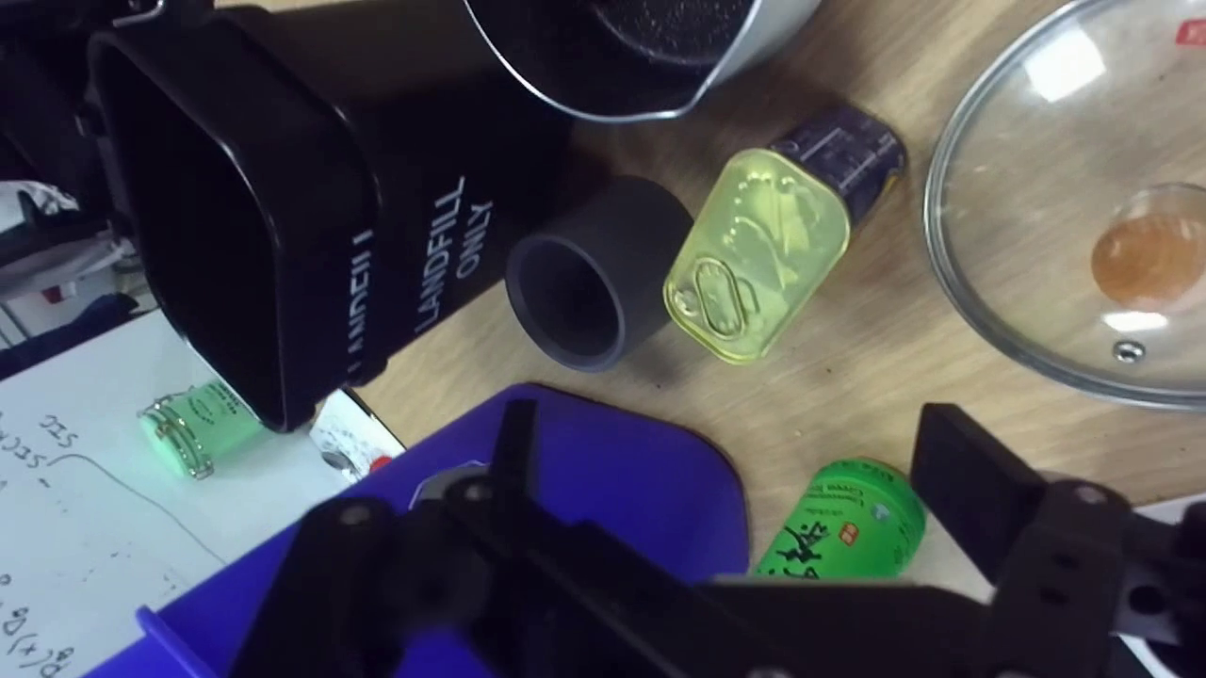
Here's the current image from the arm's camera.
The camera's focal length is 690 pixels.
Q1. For this image, determine the depth of the can located at x=783, y=254. Answer in cm.
A1. 27.0 cm

Q2. how big is the dark cup located at x=642, y=250 lengthwise
Answer in cm.
A2. 12.0 cm

Q3. If you measured straight from the table located at x=866, y=377 to the white pot located at x=766, y=47 with a ruler, what would you get (cm)?
A3. 17.8 cm

Q4. What's the straight distance from the dark cup located at x=642, y=250 over to the green bottle located at x=839, y=527 (cm)?
A4. 17.5 cm

Q5. i wonder if the dark cup located at x=642, y=250 is wider than 4 cm
True or false?
A5. true

Q6. depth of the table located at x=866, y=377
Answer in cm.
A6. 36.7 cm

Q7. When you look at this photo, can you tell me which of the two, the white pot located at x=766, y=47 or the green bottle located at x=839, y=527, is positioned farther away from the camera that took it?
A7. the green bottle

